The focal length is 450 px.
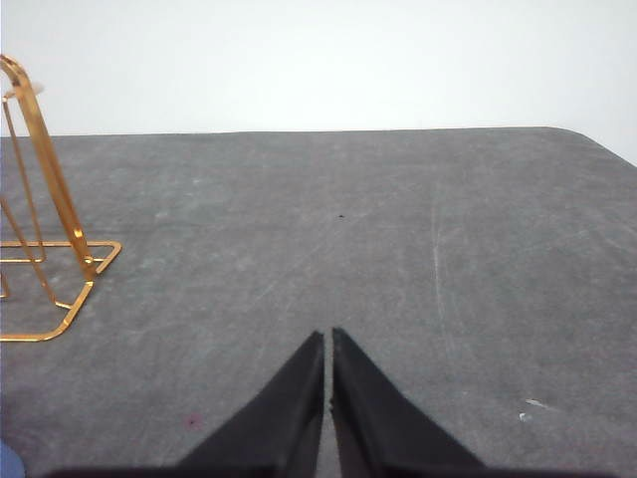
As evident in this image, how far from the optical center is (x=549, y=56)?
65.2 centimetres

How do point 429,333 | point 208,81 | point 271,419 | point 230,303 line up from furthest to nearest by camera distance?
1. point 208,81
2. point 230,303
3. point 429,333
4. point 271,419

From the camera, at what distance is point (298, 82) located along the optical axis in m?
0.673

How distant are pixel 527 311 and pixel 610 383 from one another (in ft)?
0.237

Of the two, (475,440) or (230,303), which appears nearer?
(475,440)

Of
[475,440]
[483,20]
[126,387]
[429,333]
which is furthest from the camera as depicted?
[483,20]

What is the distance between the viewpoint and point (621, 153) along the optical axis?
72.5 centimetres

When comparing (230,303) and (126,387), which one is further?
(230,303)

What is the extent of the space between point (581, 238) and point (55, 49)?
72.2cm

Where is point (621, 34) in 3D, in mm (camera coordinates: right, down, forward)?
(417, -288, 636)

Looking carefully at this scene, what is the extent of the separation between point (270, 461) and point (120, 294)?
323mm

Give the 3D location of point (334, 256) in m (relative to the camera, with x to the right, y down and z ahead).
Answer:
(0.007, 0.016, 0.396)

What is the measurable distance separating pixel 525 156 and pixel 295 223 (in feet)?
1.137

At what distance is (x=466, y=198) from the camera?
494 millimetres

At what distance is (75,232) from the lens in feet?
1.104

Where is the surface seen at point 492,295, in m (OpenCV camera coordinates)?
(0.127, 0.044, 0.347)

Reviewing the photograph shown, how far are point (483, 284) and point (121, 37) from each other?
59.7 centimetres

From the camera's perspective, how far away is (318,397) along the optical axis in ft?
0.328

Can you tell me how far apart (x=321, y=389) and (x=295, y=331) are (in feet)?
0.695

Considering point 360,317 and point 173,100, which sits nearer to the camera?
point 360,317

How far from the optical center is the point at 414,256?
15.54 inches

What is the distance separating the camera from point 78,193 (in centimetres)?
51.4

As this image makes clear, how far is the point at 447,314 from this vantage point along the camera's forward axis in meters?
0.329
